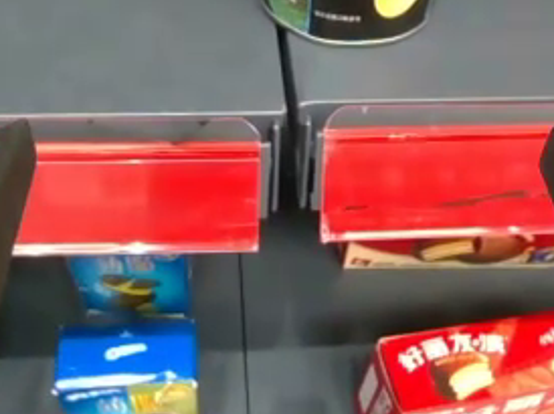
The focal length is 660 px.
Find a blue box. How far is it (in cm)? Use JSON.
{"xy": [124, 390], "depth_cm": 43.8}
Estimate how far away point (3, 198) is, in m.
0.105
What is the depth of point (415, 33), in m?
0.236
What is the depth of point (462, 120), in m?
0.212
